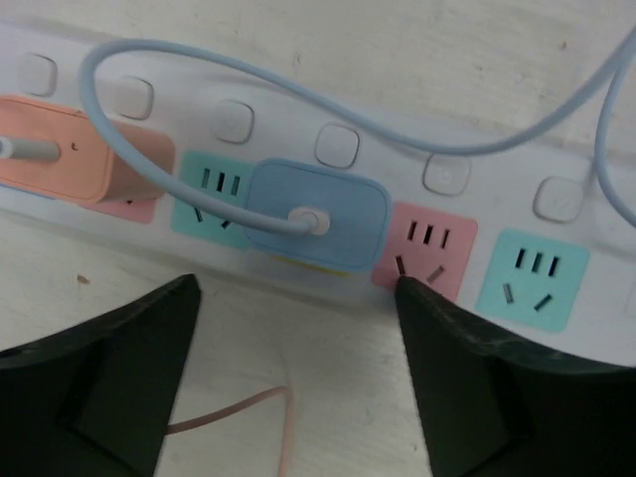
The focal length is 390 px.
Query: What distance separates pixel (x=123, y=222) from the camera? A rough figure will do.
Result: Roughly 163 mm.
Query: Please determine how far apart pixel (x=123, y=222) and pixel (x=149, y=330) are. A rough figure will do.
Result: Roughly 76 mm.
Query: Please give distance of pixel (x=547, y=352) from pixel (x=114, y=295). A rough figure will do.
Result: Roughly 188 mm.
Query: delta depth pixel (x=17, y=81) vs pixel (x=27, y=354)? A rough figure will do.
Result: Roughly 94 mm.
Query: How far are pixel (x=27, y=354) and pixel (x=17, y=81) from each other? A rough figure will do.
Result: Roughly 151 mm.
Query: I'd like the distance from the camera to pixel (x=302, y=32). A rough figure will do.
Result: Roughly 171 mm.
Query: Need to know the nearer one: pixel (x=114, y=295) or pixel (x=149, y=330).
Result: Pixel (x=149, y=330).
